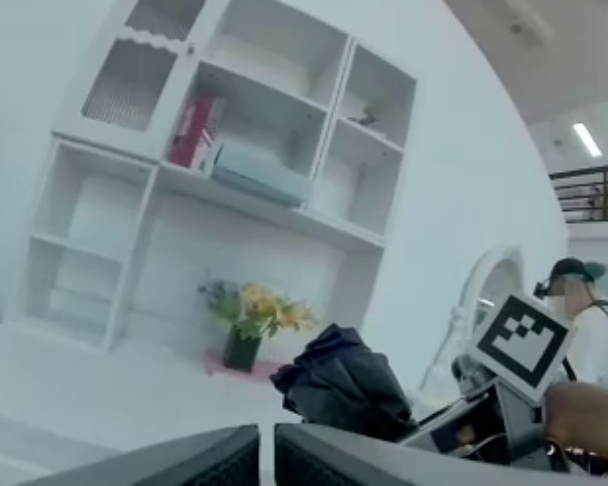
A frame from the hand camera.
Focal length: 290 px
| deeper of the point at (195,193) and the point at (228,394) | The point at (195,193). |
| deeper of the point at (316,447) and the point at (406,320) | The point at (406,320). |
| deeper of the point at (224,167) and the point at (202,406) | The point at (224,167). |
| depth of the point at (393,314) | 124.0 cm. |
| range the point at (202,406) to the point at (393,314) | 91.5 cm. |
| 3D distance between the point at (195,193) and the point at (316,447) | 91.9 cm. |
